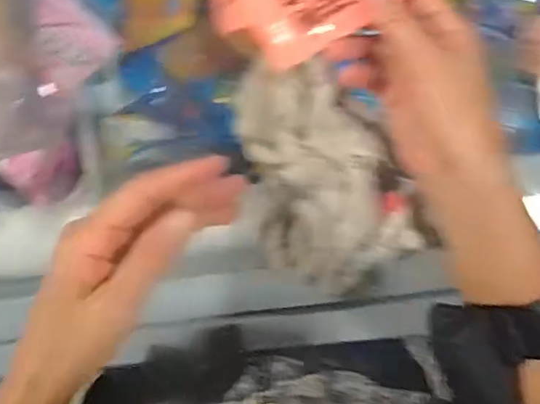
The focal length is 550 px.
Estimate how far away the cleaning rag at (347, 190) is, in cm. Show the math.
Edge pixels: (255, 58), (364, 284)
Real span: about 16.8 cm
Apparent span = sqrt((364 - 255)^2 + (284 - 58)^2) = 251 px
Depth = focal length * real span / apparent span = 550 * 16.8 / 251 = 36.8 cm
